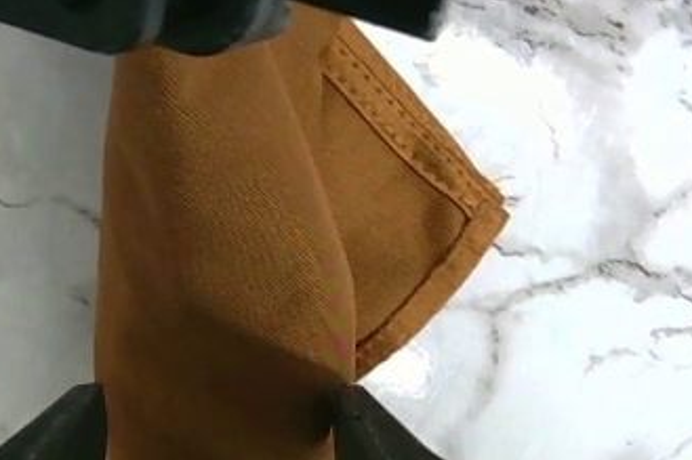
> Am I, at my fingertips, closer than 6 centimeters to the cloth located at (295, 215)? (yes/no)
yes
